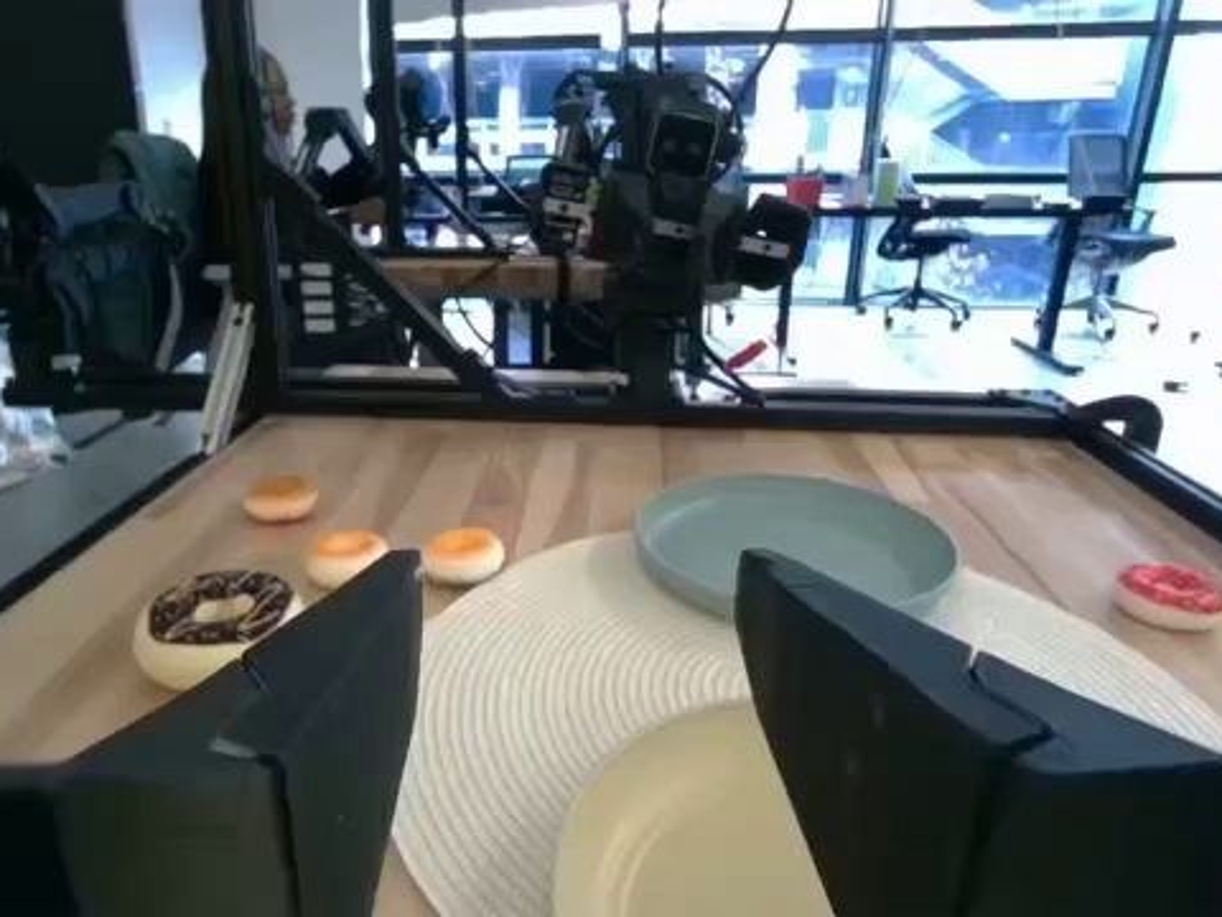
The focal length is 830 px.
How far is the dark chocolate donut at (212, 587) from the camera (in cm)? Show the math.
True size ≈ 6.9 cm
Edges: (151, 607), (288, 607)
Size in pixels = 288 − 151 = 137 px
Distance = focal length × true size ÷ size in pixels = 830 × 6.9 ÷ 137 = 41.8 cm
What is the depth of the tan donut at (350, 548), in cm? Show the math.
True size ≈ 4.7 cm
Edges: (308, 576), (370, 532)
Size in pixels = √((370 − 308)² + (576 − 532)²) = 76 px
Distance = focal length × true size ÷ size in pixels = 830 × 4.7 ÷ 76 = 51.3 cm
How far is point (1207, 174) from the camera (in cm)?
390.2
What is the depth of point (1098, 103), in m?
3.986
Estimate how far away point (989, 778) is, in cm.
6.2
